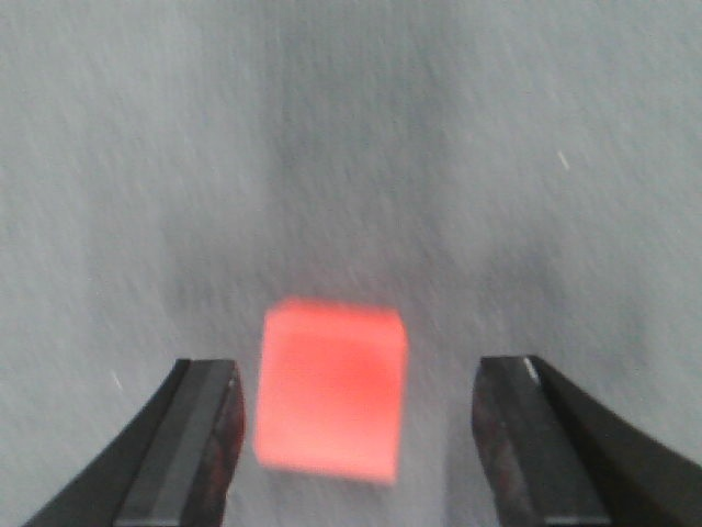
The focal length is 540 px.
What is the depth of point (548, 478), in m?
0.081
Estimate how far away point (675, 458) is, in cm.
8.1
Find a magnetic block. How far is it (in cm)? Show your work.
Position in the image: (335, 357)
Edges: (259, 383), (402, 396)
Size in pixels = √((402 − 259)² + (396 − 383)²) = 144 px
Physical size ≈ 3.5 cm
Depth = focal length × physical size / size in pixels = 540 × 3.5 / 144 = 13.1 cm
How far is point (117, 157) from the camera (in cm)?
17.0
